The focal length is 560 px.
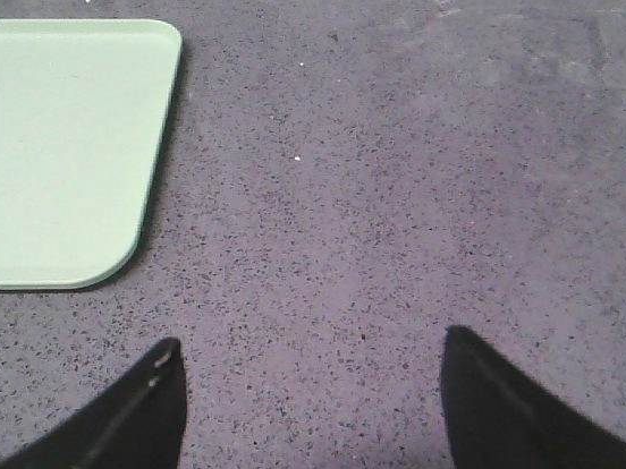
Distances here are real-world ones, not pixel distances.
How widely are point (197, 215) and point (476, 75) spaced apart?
0.253 meters

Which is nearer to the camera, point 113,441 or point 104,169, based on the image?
point 113,441

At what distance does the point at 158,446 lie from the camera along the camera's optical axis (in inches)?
3.73

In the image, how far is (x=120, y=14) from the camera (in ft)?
1.655

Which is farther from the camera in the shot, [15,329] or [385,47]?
[385,47]

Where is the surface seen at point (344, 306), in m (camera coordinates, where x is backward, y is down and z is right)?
(-0.321, 0.041, 0.018)

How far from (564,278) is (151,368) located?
11.56 inches

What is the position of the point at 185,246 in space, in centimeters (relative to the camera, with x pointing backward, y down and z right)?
(-34.6, 0.7, -7.9)

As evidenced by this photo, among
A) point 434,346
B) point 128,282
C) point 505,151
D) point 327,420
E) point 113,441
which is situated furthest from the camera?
point 505,151

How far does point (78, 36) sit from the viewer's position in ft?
1.566

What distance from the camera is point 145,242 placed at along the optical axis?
348mm

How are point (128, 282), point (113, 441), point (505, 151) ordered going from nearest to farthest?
1. point (113, 441)
2. point (128, 282)
3. point (505, 151)

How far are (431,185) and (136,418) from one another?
0.316 metres

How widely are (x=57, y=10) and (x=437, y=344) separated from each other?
0.451m

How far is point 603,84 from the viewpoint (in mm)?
441

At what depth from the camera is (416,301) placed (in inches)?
12.69

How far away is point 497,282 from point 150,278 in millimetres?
205

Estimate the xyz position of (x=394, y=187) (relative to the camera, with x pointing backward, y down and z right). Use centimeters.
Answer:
(-37.6, -3.2, 5.5)

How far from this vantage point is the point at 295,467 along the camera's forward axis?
0.269 metres

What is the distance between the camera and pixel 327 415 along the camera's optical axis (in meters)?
0.283

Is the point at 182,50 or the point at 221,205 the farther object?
the point at 182,50

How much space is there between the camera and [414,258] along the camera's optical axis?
34.1cm

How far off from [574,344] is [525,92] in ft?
0.708
